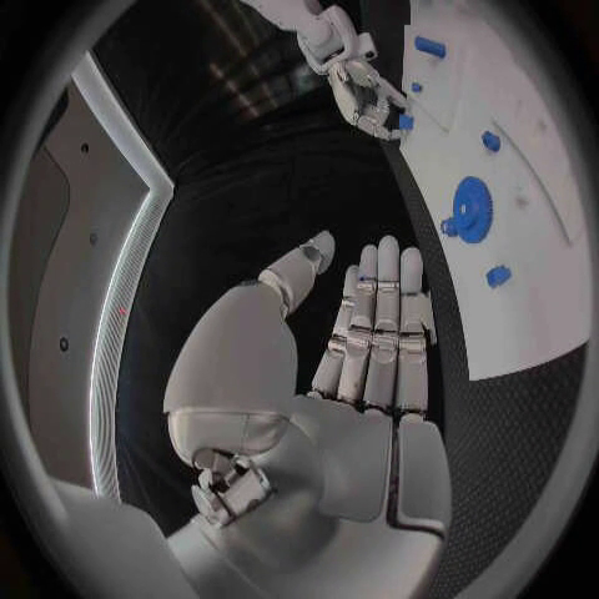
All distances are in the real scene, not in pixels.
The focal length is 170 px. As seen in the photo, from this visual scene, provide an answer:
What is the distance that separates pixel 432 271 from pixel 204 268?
0.916 meters

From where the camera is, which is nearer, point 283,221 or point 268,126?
point 283,221

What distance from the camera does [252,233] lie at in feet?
2.630

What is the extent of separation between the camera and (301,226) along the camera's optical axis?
748mm

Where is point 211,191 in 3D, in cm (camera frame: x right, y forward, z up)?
(-65.9, 103.5, 62.5)

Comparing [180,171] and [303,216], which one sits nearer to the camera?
[303,216]

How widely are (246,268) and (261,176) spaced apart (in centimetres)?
56.6

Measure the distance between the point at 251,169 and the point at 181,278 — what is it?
2.431ft

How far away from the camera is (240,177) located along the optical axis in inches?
39.82

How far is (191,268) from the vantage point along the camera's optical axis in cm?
80.2

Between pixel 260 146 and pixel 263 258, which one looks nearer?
pixel 263 258

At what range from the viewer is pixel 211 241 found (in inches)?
33.31

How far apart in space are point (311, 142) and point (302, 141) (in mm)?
73

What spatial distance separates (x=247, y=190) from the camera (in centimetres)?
94.1

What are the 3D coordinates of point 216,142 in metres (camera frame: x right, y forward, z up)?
(-0.693, 1.043, 1.010)

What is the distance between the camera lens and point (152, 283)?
0.827 meters

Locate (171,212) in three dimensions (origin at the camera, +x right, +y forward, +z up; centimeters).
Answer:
(-108.0, 108.5, 57.1)

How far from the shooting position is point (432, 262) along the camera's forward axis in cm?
25.1

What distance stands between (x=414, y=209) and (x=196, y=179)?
1628 mm

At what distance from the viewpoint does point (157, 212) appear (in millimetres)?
1043

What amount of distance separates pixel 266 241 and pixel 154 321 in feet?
2.372
